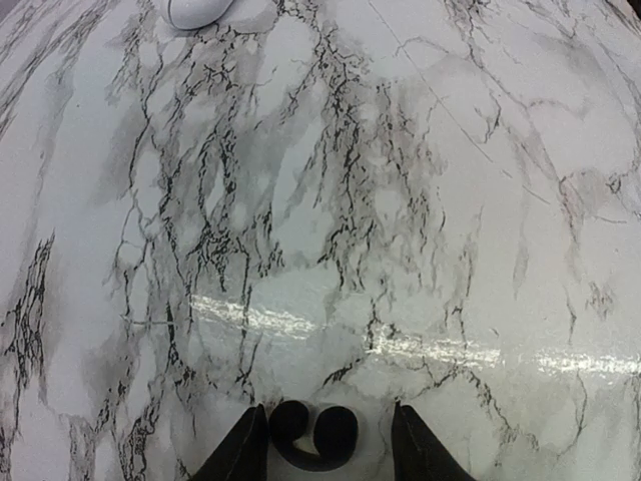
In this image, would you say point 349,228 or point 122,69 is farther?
point 122,69

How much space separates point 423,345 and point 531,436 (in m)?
0.055

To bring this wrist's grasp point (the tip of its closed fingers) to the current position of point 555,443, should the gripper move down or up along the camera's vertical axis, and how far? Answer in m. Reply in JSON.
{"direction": "down", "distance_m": 0.018}

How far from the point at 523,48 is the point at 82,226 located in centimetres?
24.1

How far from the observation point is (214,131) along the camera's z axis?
13.0 centimetres

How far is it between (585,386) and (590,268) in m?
0.047

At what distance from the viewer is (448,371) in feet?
0.328

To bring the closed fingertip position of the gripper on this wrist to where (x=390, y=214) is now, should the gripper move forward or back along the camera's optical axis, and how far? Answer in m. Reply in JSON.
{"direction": "forward", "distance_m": 0.024}

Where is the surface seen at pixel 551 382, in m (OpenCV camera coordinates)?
(0.081, 0.048, 0.096)

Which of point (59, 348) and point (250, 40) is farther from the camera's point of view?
point (250, 40)

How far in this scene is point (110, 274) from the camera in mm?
113

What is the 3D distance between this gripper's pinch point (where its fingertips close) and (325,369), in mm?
17

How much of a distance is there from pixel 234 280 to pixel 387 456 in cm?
7.7

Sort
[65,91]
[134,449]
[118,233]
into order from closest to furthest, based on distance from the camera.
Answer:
[134,449]
[118,233]
[65,91]

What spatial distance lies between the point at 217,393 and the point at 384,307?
2.42 inches

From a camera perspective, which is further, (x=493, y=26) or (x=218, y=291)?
(x=493, y=26)

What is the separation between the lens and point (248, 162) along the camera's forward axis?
0.125 metres

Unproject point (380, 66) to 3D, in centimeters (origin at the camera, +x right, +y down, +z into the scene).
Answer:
(2.5, -8.3, 13.9)

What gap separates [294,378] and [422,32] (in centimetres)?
17.2

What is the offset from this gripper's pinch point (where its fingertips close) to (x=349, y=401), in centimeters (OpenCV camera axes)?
(0.6, -0.5, 0.5)

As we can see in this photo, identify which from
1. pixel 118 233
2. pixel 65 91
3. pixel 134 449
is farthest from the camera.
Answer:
pixel 65 91

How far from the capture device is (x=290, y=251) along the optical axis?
0.373 ft

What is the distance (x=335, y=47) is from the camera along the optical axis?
14.4cm

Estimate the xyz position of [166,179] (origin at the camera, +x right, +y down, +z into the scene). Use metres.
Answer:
(-0.064, -0.027, 0.124)

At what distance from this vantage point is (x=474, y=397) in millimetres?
97

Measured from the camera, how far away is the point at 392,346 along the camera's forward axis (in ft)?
0.339

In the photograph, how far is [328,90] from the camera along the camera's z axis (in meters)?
0.135
